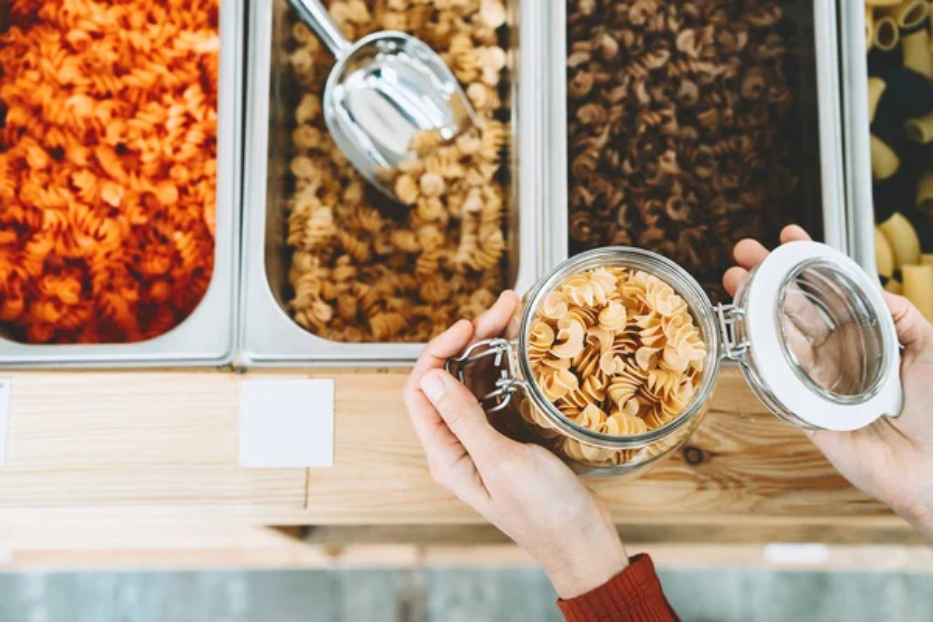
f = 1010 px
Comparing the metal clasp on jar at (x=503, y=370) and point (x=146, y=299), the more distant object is point (x=146, y=299).
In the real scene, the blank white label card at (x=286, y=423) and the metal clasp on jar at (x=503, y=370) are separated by 14.9 cm, point to point.
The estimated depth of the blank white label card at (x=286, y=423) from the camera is 60.5 cm.
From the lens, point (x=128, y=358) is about 65.0 cm away.
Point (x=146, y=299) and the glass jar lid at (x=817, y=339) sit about 45.6 cm from each other.
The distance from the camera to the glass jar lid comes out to 55.0 cm.
